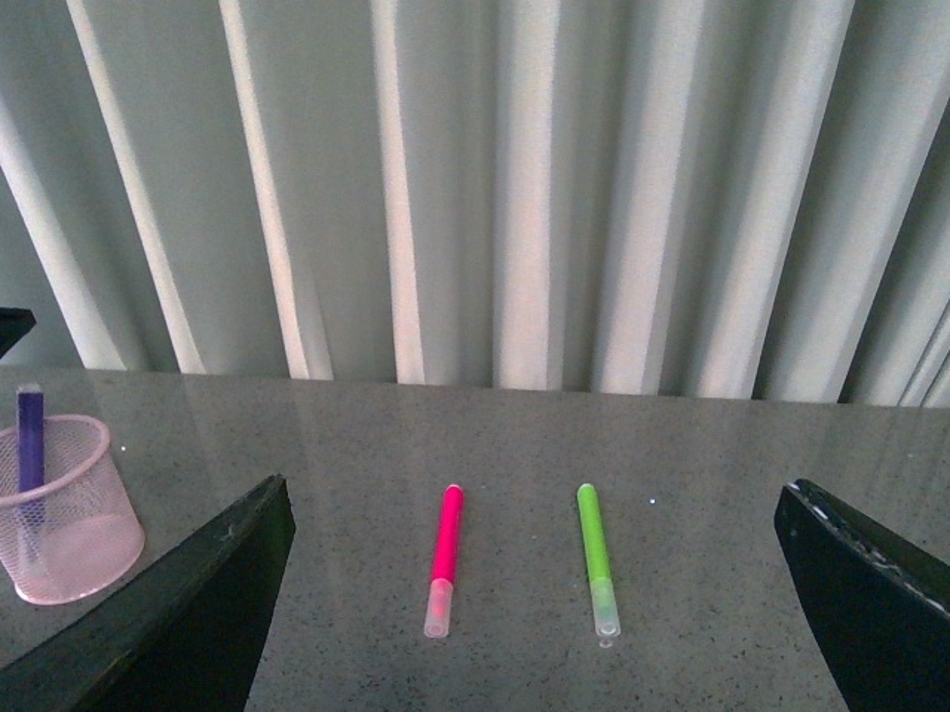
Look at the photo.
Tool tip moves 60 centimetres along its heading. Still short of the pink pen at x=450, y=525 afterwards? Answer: Nope
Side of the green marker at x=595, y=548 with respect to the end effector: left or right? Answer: right
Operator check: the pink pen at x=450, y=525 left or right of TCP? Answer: left
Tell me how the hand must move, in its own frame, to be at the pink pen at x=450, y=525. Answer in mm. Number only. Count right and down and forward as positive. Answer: [-28, 263, 252]
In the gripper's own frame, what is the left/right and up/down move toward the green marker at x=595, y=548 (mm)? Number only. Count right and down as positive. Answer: [79, 262]
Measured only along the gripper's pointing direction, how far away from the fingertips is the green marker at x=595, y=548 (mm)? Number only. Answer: 229
